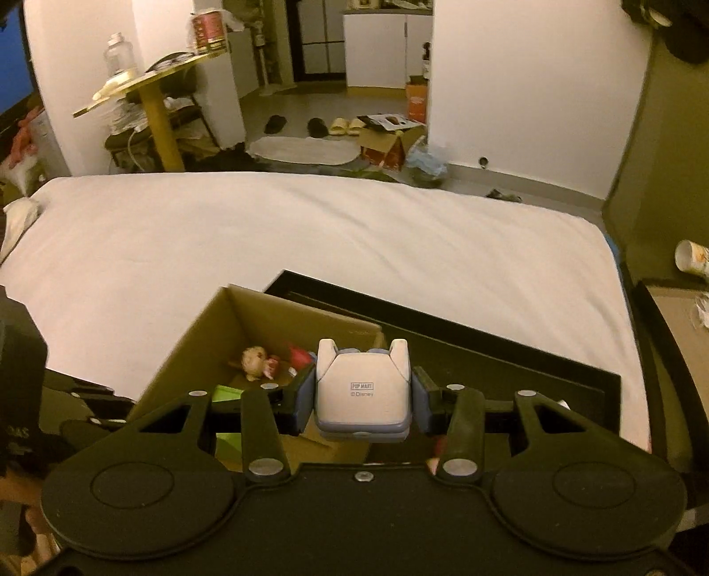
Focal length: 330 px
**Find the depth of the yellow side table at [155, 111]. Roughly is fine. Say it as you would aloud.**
Eighty-four centimetres

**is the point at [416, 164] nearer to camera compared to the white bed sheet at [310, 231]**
No

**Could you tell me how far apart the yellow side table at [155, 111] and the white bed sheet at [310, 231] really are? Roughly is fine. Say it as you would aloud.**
Eighty-nine centimetres

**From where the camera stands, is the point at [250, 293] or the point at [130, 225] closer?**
The point at [250, 293]

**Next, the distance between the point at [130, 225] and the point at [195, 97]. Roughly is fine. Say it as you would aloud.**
One hundred twenty-seven centimetres

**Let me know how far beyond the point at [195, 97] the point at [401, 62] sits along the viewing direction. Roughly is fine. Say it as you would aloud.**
Sixty-eight centimetres

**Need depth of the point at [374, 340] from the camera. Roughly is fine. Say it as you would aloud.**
Twenty-five centimetres

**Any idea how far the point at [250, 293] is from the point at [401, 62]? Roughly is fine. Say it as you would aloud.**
Two hundred fifty centimetres

